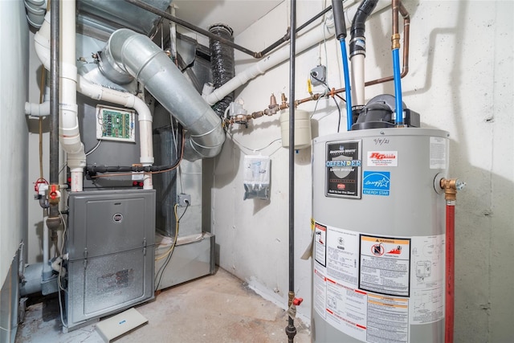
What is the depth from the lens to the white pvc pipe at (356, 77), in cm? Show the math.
Opposite edges: (357, 54), (357, 106)
Actual span across the view ≈ 22.7 cm
Span in the image = 106 - 54 = 52 px
Focal length ≈ 210 px
Depth = focal length * actual span / span in the image = 210 * 22.7 / 52 = 91.7 cm
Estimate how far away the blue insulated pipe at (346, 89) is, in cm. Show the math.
Opposite edges: (342, 37), (351, 129)
Actual span across the view ≈ 39.6 cm
Span in the image = sqrt((351 - 342)^2 + (129 - 37)^2) = 92 px
Depth = focal length * actual span / span in the image = 210 * 39.6 / 92 = 90.4 cm
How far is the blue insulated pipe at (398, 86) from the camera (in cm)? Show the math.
Opposite edges: (396, 48), (399, 125)
Actual span across the view ≈ 27.2 cm
Span in the image = sqrt((399 - 396)^2 + (125 - 48)^2) = 77 px
Depth = focal length * actual span / span in the image = 210 * 27.2 / 77 = 74.2 cm
